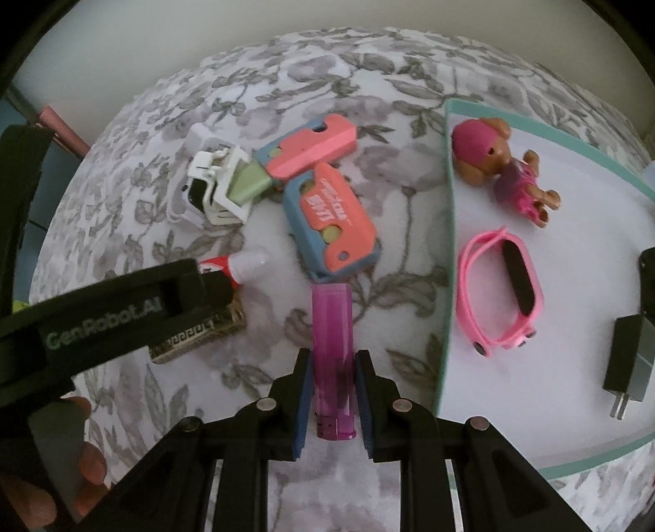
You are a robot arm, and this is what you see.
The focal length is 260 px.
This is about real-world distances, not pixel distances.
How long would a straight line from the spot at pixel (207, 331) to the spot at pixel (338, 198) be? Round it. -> 11cm
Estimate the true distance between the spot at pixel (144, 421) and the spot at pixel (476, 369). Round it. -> 24cm
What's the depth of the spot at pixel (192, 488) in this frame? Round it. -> 4cm
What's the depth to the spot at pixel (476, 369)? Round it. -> 11cm
